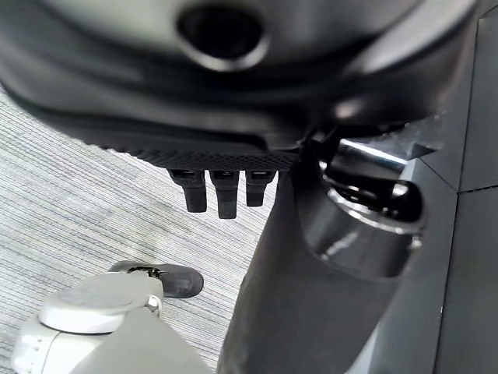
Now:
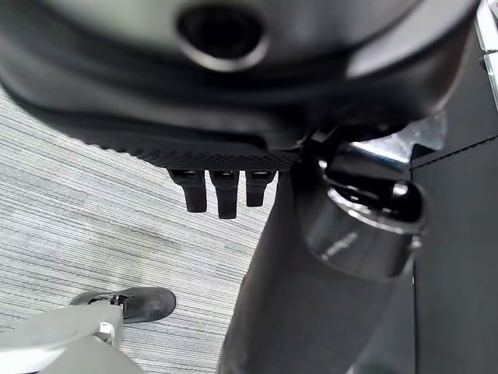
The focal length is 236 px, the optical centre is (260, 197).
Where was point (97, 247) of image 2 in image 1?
[142, 220]
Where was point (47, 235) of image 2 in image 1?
[100, 202]
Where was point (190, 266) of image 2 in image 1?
[220, 254]
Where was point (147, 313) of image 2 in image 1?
[176, 290]
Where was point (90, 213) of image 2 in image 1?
[140, 188]
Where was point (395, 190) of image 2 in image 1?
on the gripper
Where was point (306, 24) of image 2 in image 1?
on the gripper
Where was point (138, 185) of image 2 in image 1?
hidden
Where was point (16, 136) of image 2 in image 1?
hidden
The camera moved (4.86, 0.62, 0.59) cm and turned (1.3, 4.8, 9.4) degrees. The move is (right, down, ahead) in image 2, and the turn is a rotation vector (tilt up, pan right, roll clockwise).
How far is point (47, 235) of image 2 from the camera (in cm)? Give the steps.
Match in image 1: (100, 202)
Lens distortion: small
With the camera's turn undone = (100, 202) rotated by (-1.3, -4.8, -9.4) degrees = (73, 237)
Shift in x = 73 - 47 = 26 px
Pixels from centre = 73 - 260 = -187 px
Depth = (focal length × move right - pixels from centre × move ahead) / shift = (236 × 4.86 - (-187) × 0.59) / 26 = (1146.96 - (-110.33)) / 26 = 1257.29 / 26 = 48.4 cm
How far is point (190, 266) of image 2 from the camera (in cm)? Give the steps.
Match in image 1: (220, 254)
Lens distortion: small
With the camera's turn undone = (220, 254) rotated by (-1.3, -4.8, -9.4) degrees = (210, 268)
Shift in x = 210 - 190 = 20 px
Pixels from centre = 210 - 260 = -50 px
Depth = (focal length × move right - pixels from centre × move ahead) / shift = (236 × 4.86 - (-50) × 0.59) / 20 = (1146.96 - (-29.5)) / 20 = 1176.46 / 20 = 58.8 cm
